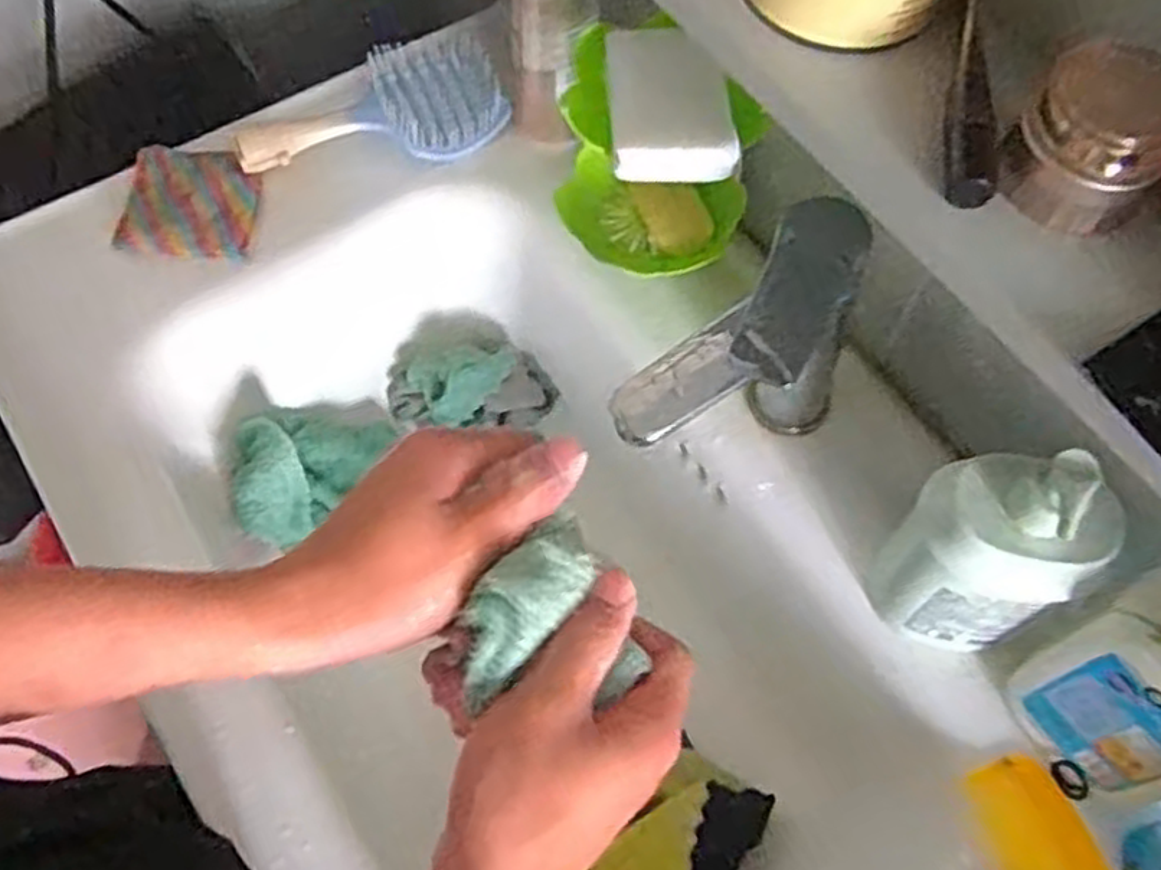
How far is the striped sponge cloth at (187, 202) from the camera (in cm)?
66.6
